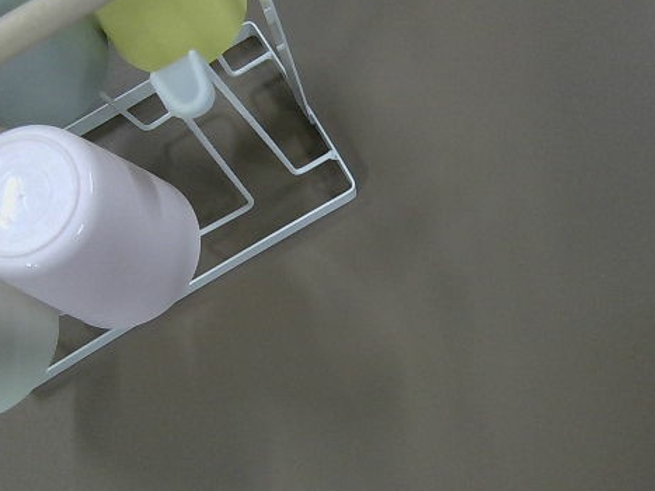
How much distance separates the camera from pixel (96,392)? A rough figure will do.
Estimated at 377 mm.

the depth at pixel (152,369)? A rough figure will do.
About 376 mm from the camera.

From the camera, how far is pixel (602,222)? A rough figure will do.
Depth: 369 mm.

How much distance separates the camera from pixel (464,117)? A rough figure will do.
393 mm, roughly.

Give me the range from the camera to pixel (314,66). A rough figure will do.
About 412 mm from the camera.

